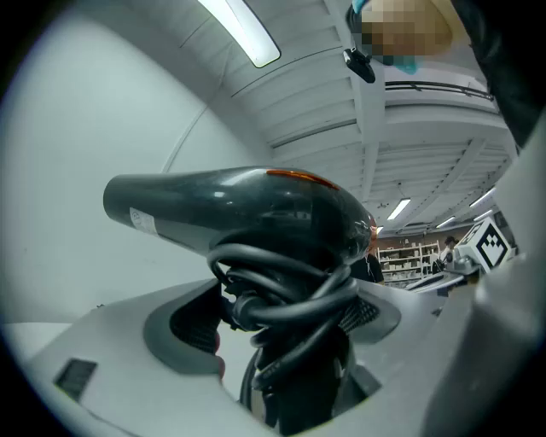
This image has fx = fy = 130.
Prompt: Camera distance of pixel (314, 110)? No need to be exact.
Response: approximately 1.1 m

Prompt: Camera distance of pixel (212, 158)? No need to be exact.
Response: approximately 0.8 m

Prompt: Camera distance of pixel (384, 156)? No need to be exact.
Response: approximately 1.4 m

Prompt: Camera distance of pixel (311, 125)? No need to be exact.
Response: approximately 1.3 m

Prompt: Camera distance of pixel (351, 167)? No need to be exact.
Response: approximately 1.8 m

